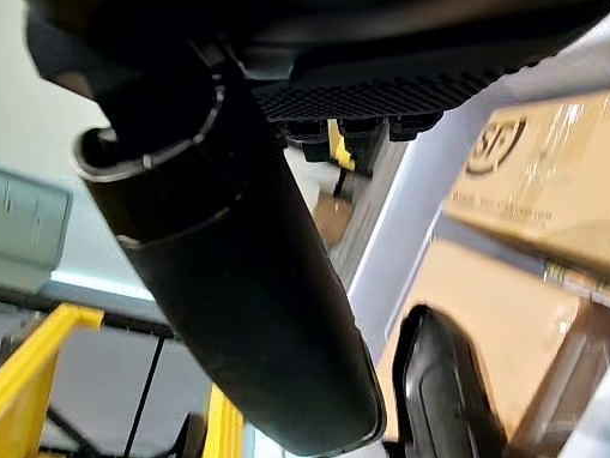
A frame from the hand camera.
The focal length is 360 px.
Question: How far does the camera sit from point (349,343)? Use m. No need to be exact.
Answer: about 0.07 m

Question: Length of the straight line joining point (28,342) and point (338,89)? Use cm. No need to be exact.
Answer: about 94 cm

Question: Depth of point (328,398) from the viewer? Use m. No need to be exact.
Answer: about 0.07 m

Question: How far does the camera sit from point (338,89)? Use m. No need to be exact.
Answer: about 0.06 m

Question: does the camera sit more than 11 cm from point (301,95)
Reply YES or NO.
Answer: NO

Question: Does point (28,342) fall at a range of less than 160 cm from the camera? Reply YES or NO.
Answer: YES

